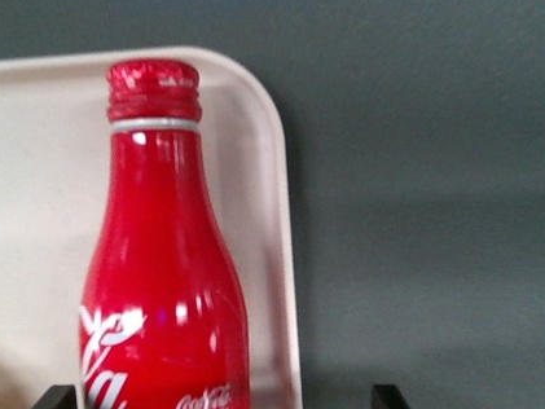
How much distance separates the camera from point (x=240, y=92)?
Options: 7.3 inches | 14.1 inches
7.3 inches
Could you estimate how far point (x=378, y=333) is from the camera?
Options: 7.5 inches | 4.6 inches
7.5 inches
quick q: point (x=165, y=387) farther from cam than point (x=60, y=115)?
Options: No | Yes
No
